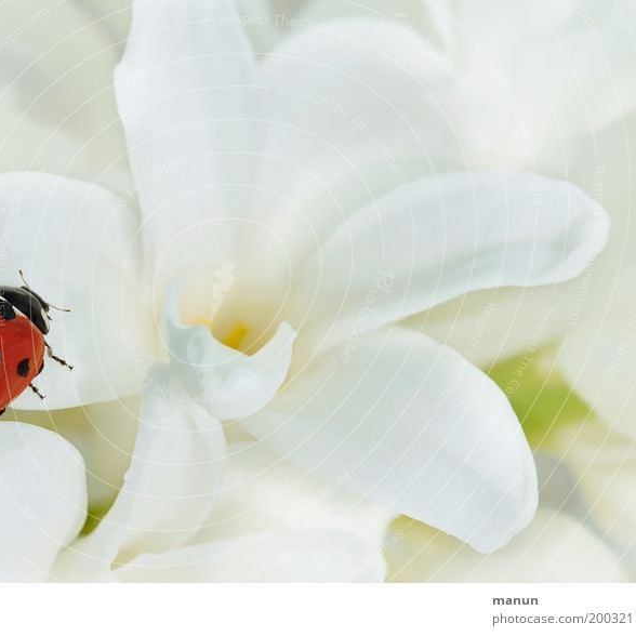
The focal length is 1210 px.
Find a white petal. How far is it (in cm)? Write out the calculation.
Position in the image: (446, 247)
Edge pixels: (296, 290), (597, 206)
Span in the image = √((597 − 296)² + (290 − 206)²) = 313 px
True span ≈ 1.3 cm
Distance from the camera = focal length × true span ÷ span in the image = 1210 × 1.3 ÷ 313 = 5.0 cm
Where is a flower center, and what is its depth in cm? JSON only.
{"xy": [228, 333], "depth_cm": 4.9}
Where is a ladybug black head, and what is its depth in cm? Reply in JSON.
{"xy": [27, 304], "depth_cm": 4.8}
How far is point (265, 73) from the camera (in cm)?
4.9
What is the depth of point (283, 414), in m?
0.05
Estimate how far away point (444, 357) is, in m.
0.05
